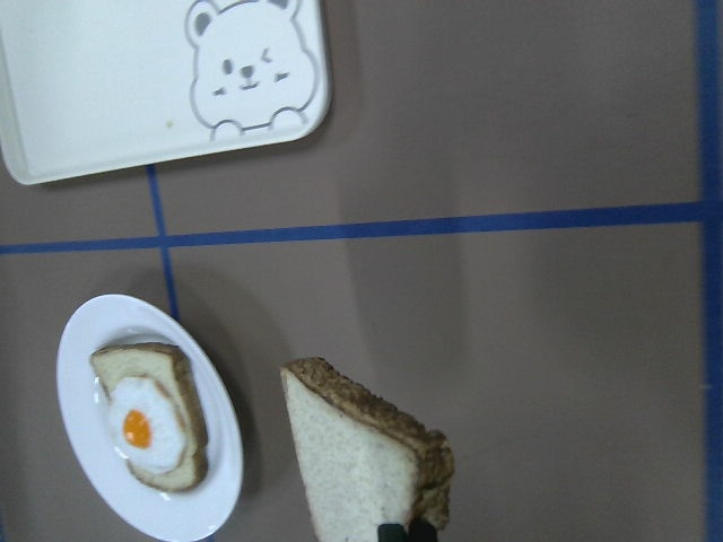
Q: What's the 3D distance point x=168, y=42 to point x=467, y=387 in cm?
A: About 34 cm.
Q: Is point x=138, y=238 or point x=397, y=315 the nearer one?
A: Point x=397, y=315.
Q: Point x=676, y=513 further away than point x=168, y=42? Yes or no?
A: No.
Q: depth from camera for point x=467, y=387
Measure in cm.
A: About 34 cm.
